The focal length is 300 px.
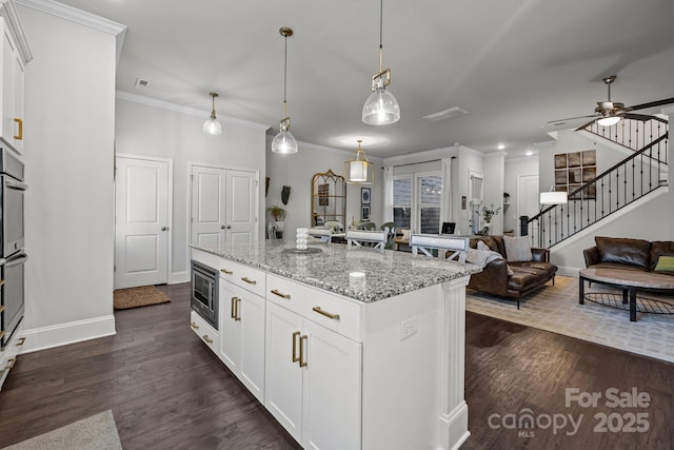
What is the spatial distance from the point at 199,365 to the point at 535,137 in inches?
297

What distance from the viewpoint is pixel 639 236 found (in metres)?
5.40

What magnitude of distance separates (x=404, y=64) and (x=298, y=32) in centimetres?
130

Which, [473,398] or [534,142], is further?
[534,142]

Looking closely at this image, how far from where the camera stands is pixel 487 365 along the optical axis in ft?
8.10

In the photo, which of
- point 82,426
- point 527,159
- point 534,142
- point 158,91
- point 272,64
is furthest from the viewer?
point 527,159

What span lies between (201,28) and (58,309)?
9.41 ft

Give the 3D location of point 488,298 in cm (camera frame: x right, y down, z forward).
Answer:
(221, 108, 445)

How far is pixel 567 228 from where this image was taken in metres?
6.76

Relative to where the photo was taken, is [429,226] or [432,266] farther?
[429,226]

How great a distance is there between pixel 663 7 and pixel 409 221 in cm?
639

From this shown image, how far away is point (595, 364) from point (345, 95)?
13.4 feet

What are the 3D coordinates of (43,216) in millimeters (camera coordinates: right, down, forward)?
(-2516, -72, 2607)

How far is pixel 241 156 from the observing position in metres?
5.57

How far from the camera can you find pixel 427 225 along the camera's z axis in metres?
8.34

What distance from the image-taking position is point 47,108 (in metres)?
2.62

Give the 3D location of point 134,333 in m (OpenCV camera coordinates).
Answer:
(-1.97, 1.05, 2.96)

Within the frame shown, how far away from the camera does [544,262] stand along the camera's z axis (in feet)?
16.8

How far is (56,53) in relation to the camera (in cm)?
267

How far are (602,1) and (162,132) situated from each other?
5391mm

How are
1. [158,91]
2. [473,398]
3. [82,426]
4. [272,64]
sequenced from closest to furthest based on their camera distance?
[82,426] → [473,398] → [272,64] → [158,91]

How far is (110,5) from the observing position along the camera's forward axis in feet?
8.54

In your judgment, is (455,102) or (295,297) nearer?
(295,297)
